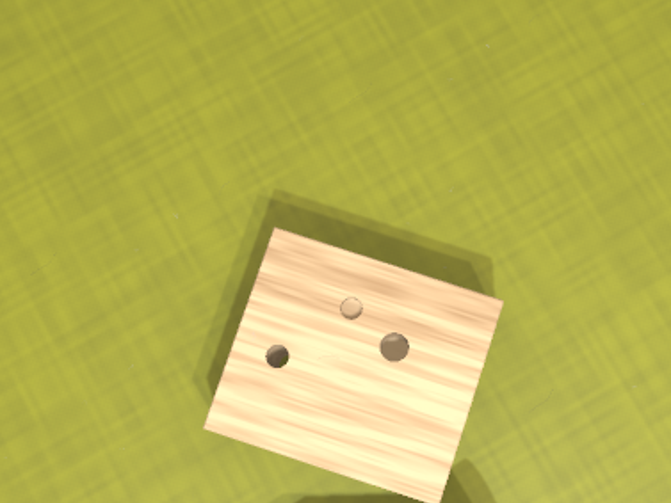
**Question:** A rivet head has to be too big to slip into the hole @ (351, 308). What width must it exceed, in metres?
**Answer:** 0.009

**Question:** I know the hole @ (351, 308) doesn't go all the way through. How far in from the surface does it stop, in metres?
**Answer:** 0.004

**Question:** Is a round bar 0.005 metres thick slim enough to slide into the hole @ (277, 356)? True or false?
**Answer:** true

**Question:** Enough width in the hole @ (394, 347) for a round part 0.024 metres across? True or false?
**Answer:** false

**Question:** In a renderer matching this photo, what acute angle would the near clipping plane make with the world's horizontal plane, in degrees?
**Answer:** 12

